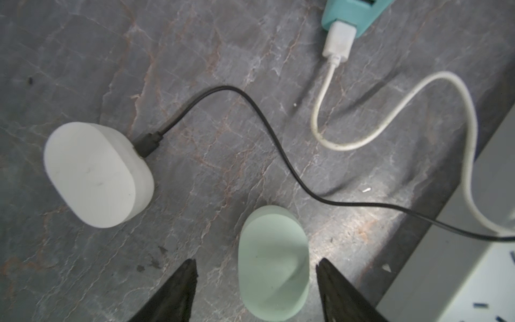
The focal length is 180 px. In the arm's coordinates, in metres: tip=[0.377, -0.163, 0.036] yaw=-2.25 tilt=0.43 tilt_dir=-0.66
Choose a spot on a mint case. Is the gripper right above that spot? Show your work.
Mint case: at (274, 281)
Going straight down, the gripper lands at: (256, 260)
Error right in the image ≈ 0.010 m
Error up in the image ≈ -0.011 m
Image right, in the arm's axes = (cos(yaw), sin(yaw)) = (cos(-2.25), sin(-2.25)) = (-0.628, -0.778)
Image up, in the arm's axes = (-sin(yaw), cos(yaw)) = (0.778, -0.628)
Move = error right × image right + error up × image up = 0.010 × (-0.628, -0.778) + (-0.011) × (0.778, -0.628) = (-0.015, -0.001) m
Goal = tip + move = (0.377, -0.163) + (-0.015, -0.001) = (0.362, -0.164) m
Length of the move = √((-0.015)² + (-0.001)²) = 0.015 m
Lined up (within 0.02 m)? 0.015 < 0.02, so yes
